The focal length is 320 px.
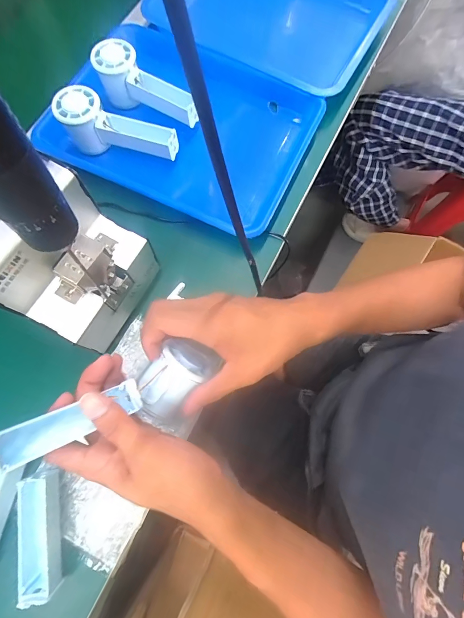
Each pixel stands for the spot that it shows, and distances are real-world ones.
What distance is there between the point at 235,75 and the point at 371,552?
0.58 metres

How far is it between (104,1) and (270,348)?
1.70m

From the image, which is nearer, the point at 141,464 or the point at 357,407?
the point at 141,464

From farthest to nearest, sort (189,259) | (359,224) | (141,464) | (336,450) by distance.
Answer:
(359,224) → (189,259) → (336,450) → (141,464)

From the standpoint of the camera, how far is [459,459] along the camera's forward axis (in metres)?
0.21

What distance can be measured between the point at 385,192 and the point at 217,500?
981 mm

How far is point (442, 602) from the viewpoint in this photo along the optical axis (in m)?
0.18

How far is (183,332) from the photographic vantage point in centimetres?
25.7

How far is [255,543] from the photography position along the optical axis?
9.92 inches

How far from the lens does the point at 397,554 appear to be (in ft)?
0.73

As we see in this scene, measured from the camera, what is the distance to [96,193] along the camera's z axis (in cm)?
41.3

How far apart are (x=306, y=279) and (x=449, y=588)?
40.81 inches

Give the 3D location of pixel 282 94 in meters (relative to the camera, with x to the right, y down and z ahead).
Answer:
(0.072, -0.306, 0.453)

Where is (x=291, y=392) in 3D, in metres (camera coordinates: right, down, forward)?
(0.096, 0.136, 0.516)

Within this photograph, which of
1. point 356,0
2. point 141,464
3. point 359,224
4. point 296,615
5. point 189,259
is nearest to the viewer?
point 141,464

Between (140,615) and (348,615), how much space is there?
21.7 centimetres

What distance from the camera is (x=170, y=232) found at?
0.42 meters

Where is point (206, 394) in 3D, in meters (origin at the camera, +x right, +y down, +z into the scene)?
(-0.022, 0.075, 0.277)

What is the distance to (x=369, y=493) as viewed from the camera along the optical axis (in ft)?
0.89

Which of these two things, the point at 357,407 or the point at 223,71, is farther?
the point at 223,71

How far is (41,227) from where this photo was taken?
17.2cm
